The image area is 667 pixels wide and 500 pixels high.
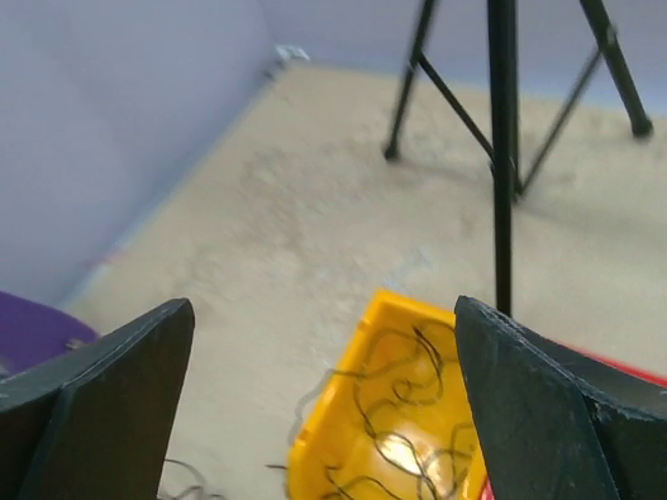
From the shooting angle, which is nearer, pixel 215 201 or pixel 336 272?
pixel 336 272

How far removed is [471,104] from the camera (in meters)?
0.59

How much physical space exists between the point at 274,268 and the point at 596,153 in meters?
0.35

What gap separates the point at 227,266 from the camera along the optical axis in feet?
1.84

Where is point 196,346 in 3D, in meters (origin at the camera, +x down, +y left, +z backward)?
(0.099, 0.141, -0.509)

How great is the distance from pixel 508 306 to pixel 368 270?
0.497ft

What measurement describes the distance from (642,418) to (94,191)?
26.90 inches

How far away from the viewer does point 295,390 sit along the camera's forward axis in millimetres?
449

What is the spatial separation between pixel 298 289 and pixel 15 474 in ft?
1.47

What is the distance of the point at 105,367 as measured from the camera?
90mm

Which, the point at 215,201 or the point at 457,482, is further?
the point at 215,201

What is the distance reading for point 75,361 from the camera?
0.305 feet

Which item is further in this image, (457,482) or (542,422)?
(457,482)

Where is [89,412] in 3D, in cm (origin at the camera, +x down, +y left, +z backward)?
(2.8, 4.2, -8.4)

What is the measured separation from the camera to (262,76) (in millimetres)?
810

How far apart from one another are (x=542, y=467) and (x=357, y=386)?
29.7cm

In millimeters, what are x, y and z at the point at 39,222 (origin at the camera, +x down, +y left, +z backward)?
(-34, 359, -597)

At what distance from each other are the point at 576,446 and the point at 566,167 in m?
0.48

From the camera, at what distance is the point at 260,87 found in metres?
0.80

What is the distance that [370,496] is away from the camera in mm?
376

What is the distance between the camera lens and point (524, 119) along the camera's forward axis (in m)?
0.55

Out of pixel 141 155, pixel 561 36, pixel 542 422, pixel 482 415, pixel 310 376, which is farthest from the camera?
pixel 141 155

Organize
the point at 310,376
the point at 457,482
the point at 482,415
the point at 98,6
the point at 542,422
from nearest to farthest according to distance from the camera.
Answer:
the point at 542,422 < the point at 482,415 < the point at 457,482 < the point at 310,376 < the point at 98,6
